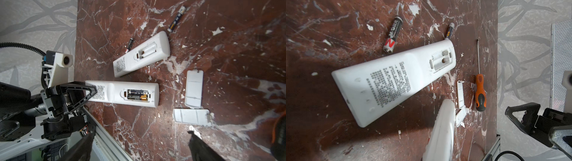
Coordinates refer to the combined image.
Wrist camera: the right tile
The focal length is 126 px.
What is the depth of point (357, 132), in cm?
12.1
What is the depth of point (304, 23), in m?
0.09
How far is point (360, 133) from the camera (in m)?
0.12
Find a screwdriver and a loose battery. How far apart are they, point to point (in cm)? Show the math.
Screwdriver: pixel (480, 94), depth: about 35.8 cm
Loose battery: pixel (392, 36), depth: about 13.9 cm
Difference across the image: about 18.2 cm
Depth difference = 35.8 - 13.9 = 21.9 cm
Total distance = sqrt(difference across the image^2 + depth difference^2) = sqrt(18.2^2 + 21.9^2) = 28.5 cm
